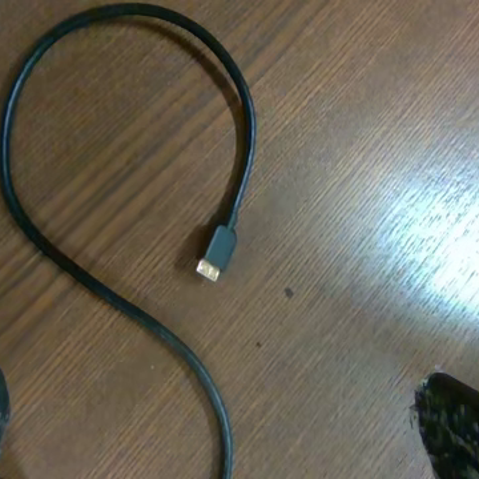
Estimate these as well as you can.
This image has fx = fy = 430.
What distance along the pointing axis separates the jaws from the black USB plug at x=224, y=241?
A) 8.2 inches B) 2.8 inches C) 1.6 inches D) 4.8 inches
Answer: D)
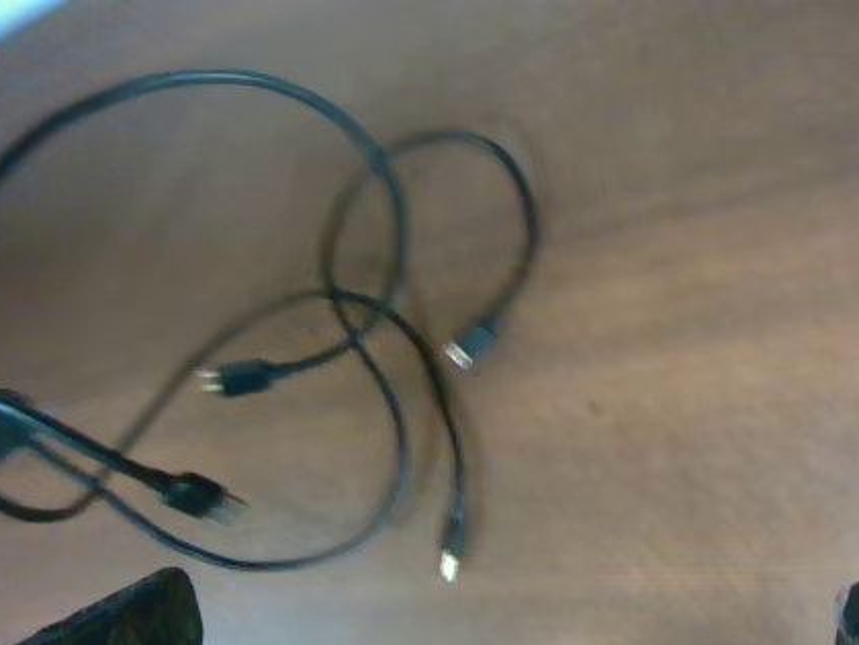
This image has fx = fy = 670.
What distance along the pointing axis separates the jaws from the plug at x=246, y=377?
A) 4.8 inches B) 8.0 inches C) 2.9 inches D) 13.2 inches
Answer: D)
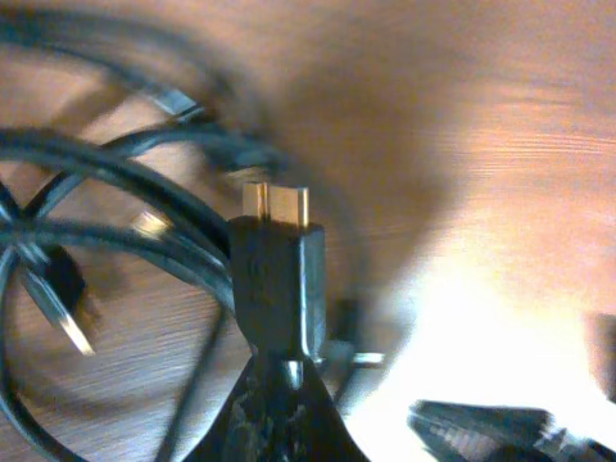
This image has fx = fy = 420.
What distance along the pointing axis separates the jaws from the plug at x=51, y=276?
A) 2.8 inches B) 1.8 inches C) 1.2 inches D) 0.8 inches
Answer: C)
